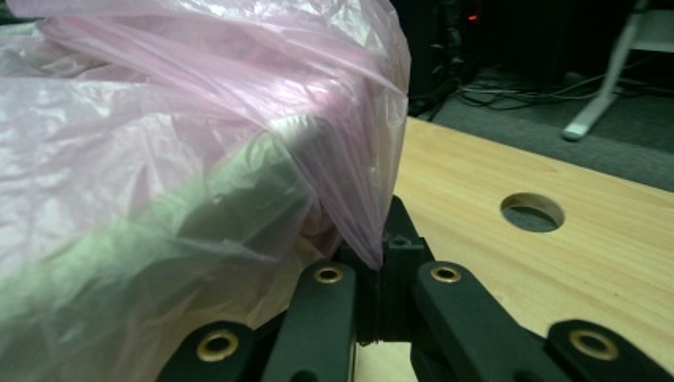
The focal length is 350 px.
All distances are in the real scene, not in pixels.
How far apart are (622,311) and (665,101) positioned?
1.865m

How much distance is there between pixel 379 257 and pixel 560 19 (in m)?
1.656

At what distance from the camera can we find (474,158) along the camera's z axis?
36.5 centimetres

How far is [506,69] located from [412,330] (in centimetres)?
222.2

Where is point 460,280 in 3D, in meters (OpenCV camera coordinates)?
(0.024, 0.018, 0.067)

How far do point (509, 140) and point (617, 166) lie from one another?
1.252 ft

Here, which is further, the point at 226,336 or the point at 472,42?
the point at 472,42

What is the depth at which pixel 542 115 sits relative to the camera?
1.571m

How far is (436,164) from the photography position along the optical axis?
0.365m

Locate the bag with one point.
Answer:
(197, 144)

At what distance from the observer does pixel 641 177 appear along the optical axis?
1200 millimetres

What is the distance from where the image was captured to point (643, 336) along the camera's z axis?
0.690 feet

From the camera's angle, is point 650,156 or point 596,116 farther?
point 596,116

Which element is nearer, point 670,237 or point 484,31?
point 670,237

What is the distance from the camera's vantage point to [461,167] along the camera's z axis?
356 mm

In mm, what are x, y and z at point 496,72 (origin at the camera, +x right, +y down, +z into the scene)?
(904, -668, 1938)

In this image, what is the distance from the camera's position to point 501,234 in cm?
28.3

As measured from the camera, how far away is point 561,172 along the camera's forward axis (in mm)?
330
